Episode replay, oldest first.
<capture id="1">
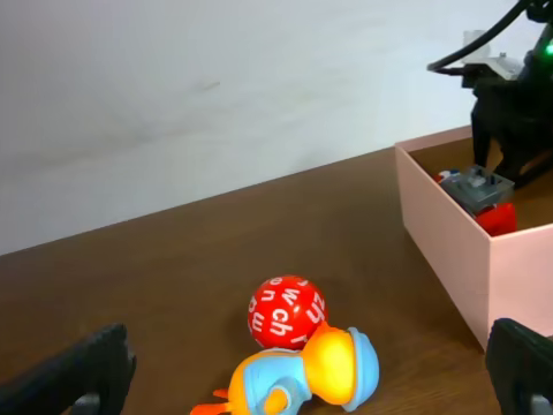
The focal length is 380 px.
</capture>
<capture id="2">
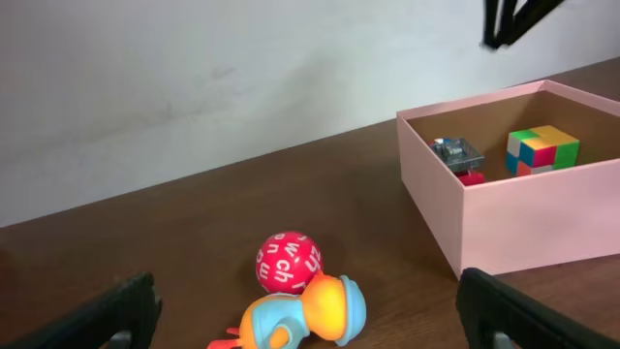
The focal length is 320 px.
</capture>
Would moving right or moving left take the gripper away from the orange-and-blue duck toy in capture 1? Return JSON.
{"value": "left"}
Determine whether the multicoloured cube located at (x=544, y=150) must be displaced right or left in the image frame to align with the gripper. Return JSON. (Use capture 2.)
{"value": "left"}
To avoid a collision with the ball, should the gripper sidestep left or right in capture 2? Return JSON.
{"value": "right"}
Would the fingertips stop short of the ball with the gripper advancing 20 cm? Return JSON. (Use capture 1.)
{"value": false}
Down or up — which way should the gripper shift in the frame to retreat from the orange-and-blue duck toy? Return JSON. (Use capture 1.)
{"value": "up"}
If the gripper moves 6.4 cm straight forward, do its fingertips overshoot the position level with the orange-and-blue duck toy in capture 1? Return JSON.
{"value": false}
